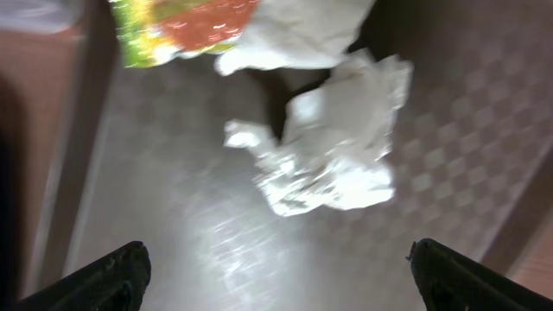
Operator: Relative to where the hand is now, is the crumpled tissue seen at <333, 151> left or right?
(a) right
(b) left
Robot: a
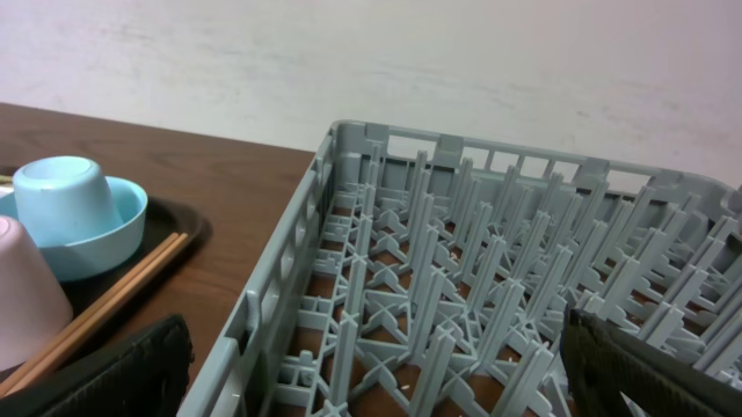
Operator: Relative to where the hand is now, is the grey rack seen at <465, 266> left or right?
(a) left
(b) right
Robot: b
